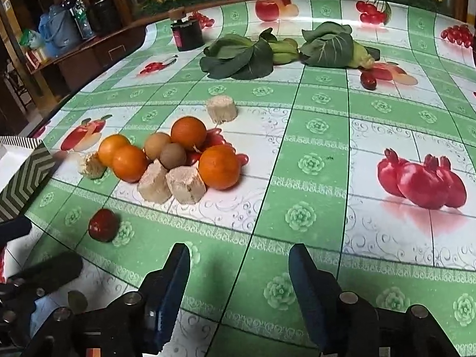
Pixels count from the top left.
Want the striped tray seen at column 36, row 171 closer to the image centre? Push it from which side, left or right?
Options: right | left
left
Where would the tan round fruit seen at column 155, row 142 land, top or bottom, once the image is given a quarter-turn counterclockwise?
Options: top | bottom
bottom
